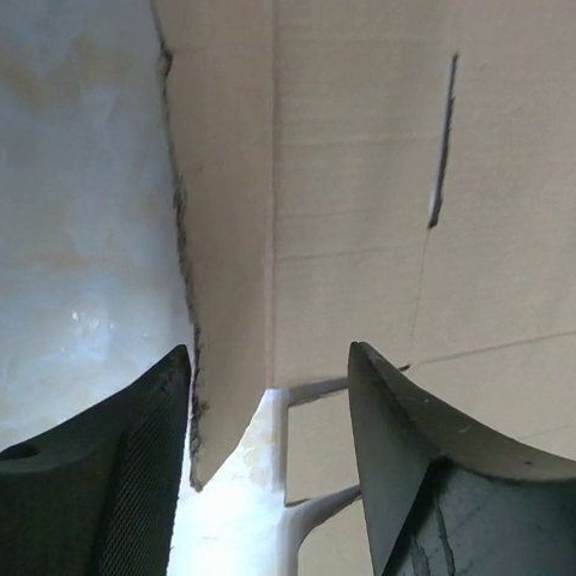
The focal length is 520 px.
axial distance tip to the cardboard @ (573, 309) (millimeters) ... 67
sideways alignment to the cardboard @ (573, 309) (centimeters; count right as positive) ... 14
